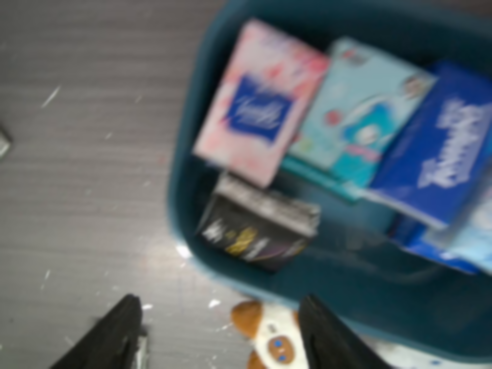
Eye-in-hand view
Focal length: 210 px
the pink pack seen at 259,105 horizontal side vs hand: Right
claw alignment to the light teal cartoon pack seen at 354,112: Right: 6.8 centimeters / up: 7.1 centimeters
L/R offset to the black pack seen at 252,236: Right: 1.5 centimeters
